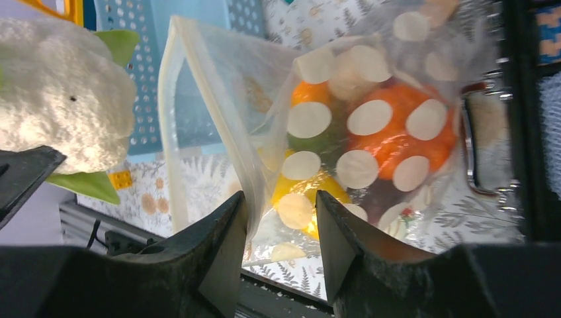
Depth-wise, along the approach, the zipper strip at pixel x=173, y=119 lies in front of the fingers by 10.9cm.
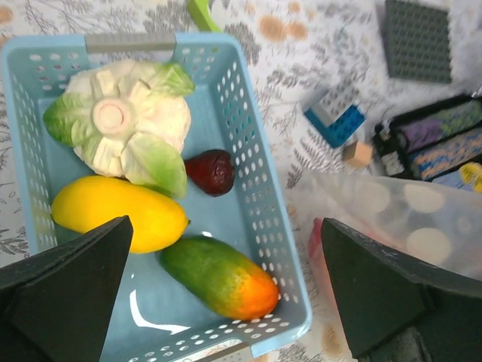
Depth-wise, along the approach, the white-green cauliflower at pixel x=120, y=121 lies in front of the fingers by 12.8cm.
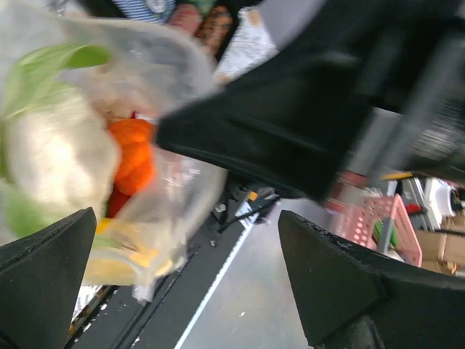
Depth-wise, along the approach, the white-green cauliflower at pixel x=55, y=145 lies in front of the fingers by 5.2cm.
